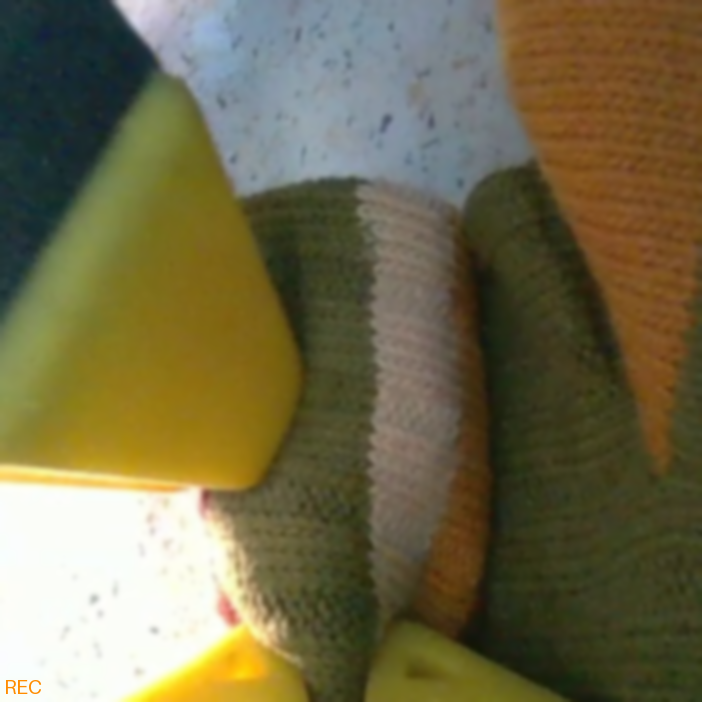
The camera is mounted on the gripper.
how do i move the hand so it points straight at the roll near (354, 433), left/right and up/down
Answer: Right by 0.0 cm and up by 3.0 cm
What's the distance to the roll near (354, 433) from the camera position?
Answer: ~8.3 cm
